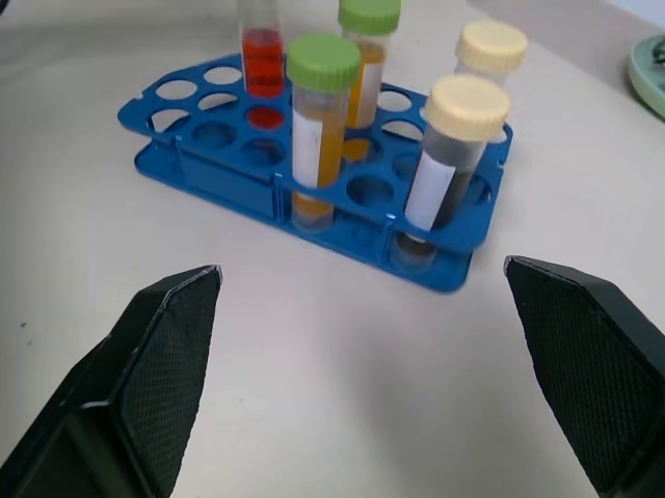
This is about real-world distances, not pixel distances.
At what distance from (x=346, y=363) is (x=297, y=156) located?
0.115 metres

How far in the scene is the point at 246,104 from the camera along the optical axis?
28.0 cm

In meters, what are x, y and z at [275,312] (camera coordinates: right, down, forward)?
(-0.029, 0.036, 0.236)

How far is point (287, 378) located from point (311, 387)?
0.013 m

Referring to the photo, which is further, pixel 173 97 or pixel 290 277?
pixel 173 97

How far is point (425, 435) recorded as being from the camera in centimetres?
19.6

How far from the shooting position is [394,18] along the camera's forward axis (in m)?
0.232

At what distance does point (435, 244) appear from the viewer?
222mm

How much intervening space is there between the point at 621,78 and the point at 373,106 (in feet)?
1.120

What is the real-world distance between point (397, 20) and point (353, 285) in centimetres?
15.7

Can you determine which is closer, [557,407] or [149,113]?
[557,407]

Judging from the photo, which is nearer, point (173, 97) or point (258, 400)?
point (258, 400)

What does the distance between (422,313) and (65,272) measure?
0.695 feet

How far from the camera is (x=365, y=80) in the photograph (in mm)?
250

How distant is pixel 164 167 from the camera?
11.49 inches

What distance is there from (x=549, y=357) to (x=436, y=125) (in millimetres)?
123

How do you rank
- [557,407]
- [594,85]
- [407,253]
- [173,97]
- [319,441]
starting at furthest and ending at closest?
[594,85]
[173,97]
[407,253]
[319,441]
[557,407]

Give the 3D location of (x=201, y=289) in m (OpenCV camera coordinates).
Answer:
(-0.027, 0.009, 0.087)

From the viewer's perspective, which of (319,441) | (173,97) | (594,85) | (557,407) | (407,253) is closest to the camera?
(557,407)

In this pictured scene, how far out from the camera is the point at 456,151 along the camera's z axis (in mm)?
185

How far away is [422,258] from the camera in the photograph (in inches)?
9.51

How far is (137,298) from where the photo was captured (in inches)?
2.93

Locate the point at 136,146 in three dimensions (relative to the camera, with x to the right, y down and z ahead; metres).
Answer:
(-0.146, -0.079, 0.314)
